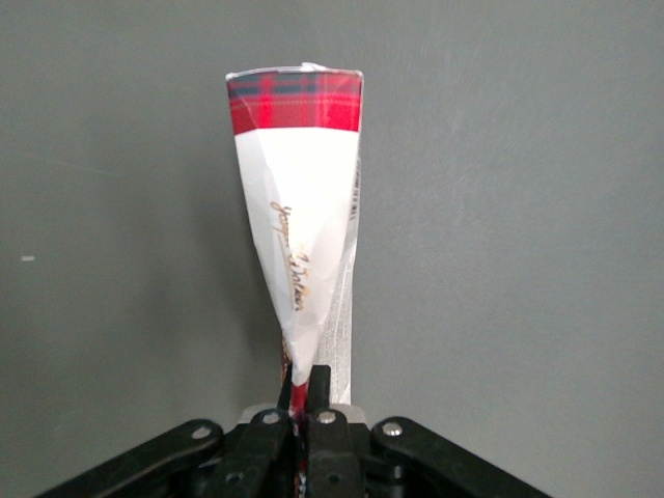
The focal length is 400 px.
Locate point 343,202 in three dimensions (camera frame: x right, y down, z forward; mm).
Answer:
(3, -17, 132)

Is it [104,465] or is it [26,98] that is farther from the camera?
[26,98]

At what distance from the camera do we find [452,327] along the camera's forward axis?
28.4cm

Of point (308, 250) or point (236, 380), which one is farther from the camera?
point (236, 380)

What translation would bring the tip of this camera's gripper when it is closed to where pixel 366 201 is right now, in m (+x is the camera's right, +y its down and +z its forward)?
(0.034, -0.088, 0.110)

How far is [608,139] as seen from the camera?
26.3cm

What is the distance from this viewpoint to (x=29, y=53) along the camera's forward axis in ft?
0.869

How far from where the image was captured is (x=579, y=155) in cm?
26.5

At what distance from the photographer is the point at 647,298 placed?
0.912 feet

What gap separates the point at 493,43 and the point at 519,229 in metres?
0.122

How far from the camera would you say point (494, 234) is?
0.900ft

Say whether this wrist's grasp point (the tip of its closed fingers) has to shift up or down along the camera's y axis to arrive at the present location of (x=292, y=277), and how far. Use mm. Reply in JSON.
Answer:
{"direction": "up", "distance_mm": 45}

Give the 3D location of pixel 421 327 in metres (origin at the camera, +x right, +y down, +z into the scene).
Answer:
(0.061, 0.052, 0.285)

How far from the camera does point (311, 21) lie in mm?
257

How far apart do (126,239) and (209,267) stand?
61 mm

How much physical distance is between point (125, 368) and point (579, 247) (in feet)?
1.100

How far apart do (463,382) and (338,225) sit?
0.209 metres

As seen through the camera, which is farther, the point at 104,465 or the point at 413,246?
the point at 413,246

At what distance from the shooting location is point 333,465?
89 millimetres

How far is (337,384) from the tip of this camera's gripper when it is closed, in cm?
5.0

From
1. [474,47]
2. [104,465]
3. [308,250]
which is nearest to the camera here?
[104,465]

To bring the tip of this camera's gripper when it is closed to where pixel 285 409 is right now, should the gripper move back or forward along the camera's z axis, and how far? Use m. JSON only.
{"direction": "back", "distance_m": 0.038}

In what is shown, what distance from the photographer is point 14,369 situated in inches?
11.73

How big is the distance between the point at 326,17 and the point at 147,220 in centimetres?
18.0

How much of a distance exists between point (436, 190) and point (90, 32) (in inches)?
9.84

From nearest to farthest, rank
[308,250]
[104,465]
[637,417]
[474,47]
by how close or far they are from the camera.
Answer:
[104,465], [308,250], [474,47], [637,417]

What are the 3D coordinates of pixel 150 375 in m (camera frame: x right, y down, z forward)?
(-0.136, 0.089, 0.296)
